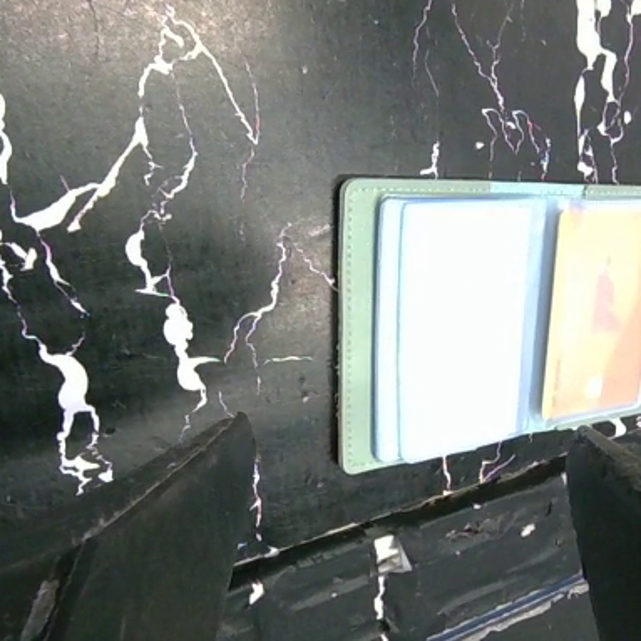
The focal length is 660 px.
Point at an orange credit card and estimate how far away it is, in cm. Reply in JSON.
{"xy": [611, 253], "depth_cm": 26.6}
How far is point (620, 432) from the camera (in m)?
0.32
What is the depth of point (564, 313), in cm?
26.3
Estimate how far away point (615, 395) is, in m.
0.29
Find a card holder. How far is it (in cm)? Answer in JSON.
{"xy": [511, 308], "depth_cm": 24.9}
